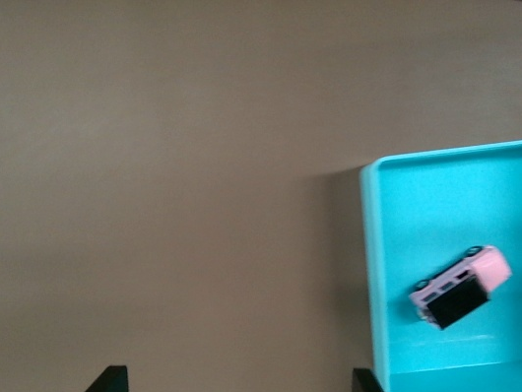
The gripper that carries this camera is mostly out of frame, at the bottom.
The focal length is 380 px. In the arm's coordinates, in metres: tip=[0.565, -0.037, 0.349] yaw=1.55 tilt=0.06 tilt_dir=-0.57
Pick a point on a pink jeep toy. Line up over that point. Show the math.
Pink jeep toy: at (461, 290)
Spot straight below the gripper: (267, 237)
Offset right in the picture ≈ 0.242 m
Offset up in the picture ≈ -0.061 m
Picture right, in the arm's axes = (cos(yaw), sin(yaw)) = (cos(1.55), sin(1.55)) = (0.021, 1.000)
Picture up, in the arm's axes = (-sin(yaw), cos(yaw)) = (-1.000, 0.021)
Move = offset right × picture right + offset up × picture up = 0.242 × (0.021, 1.000) + (-0.061) × (-1.000, 0.021) = (0.066, 0.241) m
Target = tip + move = (0.565, -0.037) + (0.066, 0.241) = (0.631, 0.204) m
Length of the move = √(0.066² + 0.241²) = 0.250 m
Already lined up (within 0.02 m)? 0.250 ≥ 0.02, so no
